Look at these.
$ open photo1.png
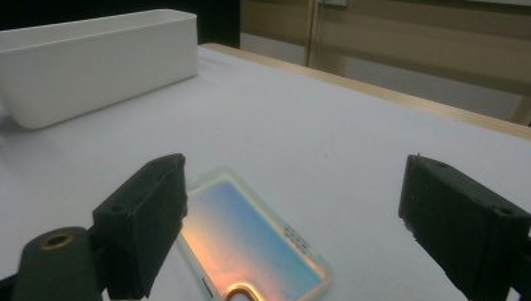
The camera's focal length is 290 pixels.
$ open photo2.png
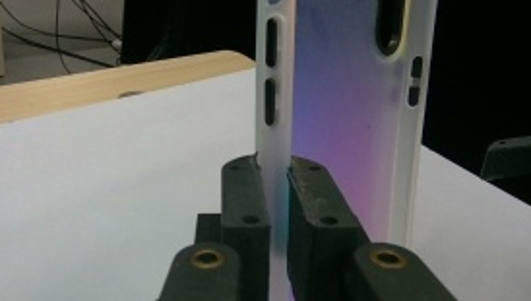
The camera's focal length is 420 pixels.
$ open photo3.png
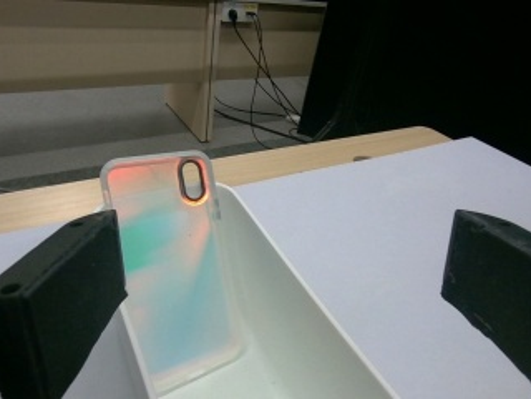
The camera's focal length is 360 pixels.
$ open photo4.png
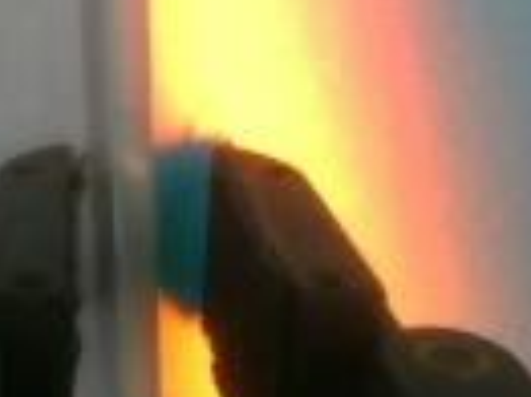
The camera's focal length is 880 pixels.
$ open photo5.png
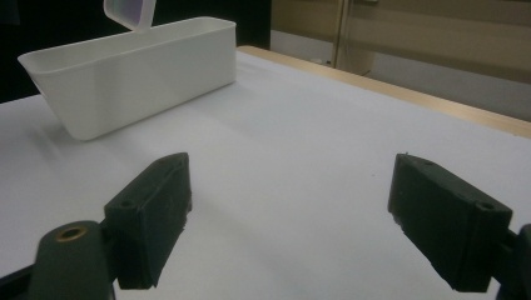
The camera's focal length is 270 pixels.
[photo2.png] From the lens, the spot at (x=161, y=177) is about 35 cm away.
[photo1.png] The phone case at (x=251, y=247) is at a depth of 22 cm.
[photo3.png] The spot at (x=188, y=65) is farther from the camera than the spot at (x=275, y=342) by 131 cm.
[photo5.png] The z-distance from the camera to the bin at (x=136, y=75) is 34 cm.
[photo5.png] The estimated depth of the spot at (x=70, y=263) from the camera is 5 cm.
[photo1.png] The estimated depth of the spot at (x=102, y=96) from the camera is 38 cm.
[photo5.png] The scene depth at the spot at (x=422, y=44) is 139 cm.
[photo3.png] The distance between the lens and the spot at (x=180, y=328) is 24 cm.
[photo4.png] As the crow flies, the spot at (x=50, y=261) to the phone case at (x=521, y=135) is 8 cm.
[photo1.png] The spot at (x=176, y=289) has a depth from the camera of 19 cm.
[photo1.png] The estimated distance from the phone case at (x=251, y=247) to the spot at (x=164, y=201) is 15 cm.
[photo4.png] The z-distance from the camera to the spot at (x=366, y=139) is 11 cm.
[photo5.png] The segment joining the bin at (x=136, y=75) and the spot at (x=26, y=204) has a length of 18 cm.
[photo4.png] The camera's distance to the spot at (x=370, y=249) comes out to 11 cm.
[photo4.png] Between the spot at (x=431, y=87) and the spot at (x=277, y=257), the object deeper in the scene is the spot at (x=431, y=87).
